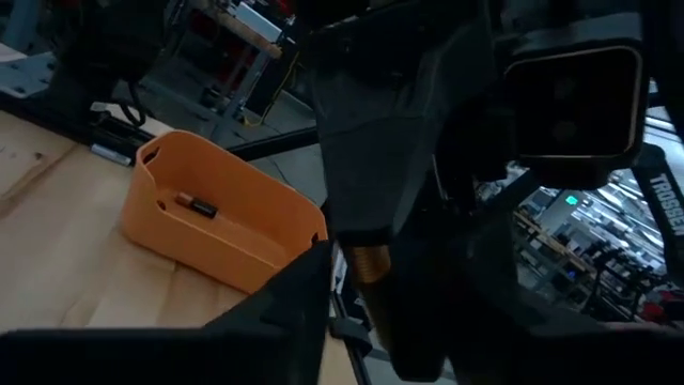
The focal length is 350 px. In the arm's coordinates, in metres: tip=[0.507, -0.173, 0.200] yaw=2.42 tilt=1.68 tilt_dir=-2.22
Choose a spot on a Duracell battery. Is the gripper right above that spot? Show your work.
Duracell battery: at (193, 203)
Going straight down, the gripper lands: below the image
Gap right in the image ≈ -0.127 m
Gap up in the image ≈ 0.302 m
Image right, in the arm's axes = (cos(yaw), sin(yaw)) = (cos(2.42), sin(2.42)) = (-0.751, 0.661)
Image up, in the arm's axes = (-sin(yaw), cos(yaw)) = (-0.661, -0.751)
Move = gap right × image right + gap up × image up = -0.127 × (-0.751, 0.661) + 0.302 × (-0.661, -0.751) = (-0.104, -0.311) m
New position = tip + move = (0.507, -0.173) + (-0.104, -0.311) = (0.403, -0.484) m
Distance to move = √((-0.104)² + (-0.311)²) = 0.328 m
Lined up (within 0.02 m)? 0.328 ≥ 0.02, so no
